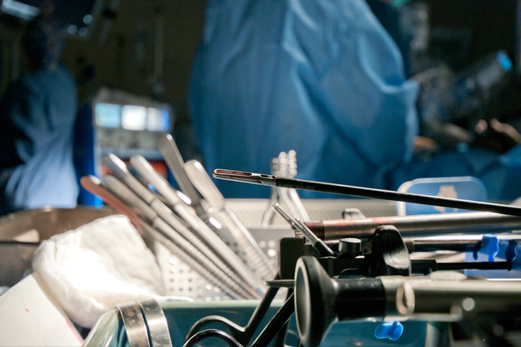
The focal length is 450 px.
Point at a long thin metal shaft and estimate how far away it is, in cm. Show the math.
Pixel: (154, 233)
Opposite edges: (83, 177), (238, 298)
Size in the image = √((238 - 83)² + (298 - 177)²) = 197 px
Actual size ≈ 15.1 cm
Depth = focal length × actual size / size in the image = 450 × 15.1 / 197 = 34.5 cm
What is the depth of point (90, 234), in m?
0.33
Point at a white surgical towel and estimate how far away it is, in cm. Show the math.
Pixel: (99, 268)
Opposite edges: (35, 271), (157, 267)
Size in the image = √((157 - 35)² + (271 - 267)²) = 122 px
Actual size ≈ 8.4 cm
Depth = focal length × actual size / size in the image = 450 × 8.4 / 122 = 31.0 cm
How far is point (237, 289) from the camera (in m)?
0.34
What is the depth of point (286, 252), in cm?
24.5
